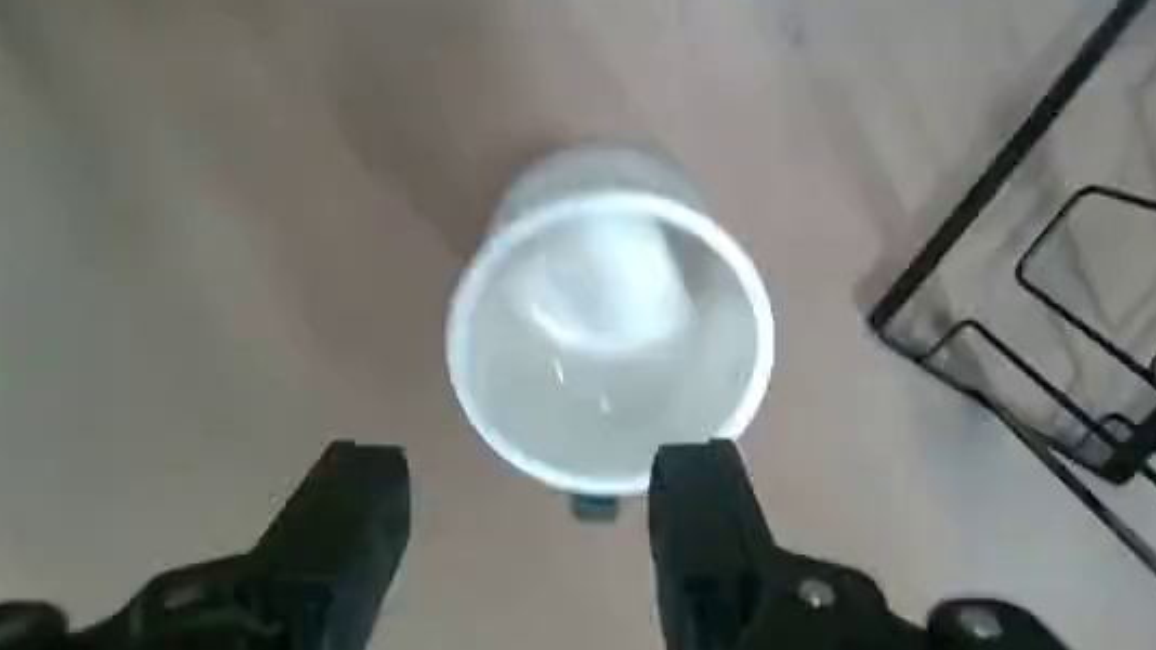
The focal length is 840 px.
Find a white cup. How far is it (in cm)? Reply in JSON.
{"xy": [607, 349], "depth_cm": 32.2}
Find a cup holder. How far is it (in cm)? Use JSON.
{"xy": [1100, 308], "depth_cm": 33.2}
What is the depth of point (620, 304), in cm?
32.4
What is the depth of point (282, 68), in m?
0.301
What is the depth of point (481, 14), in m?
0.297
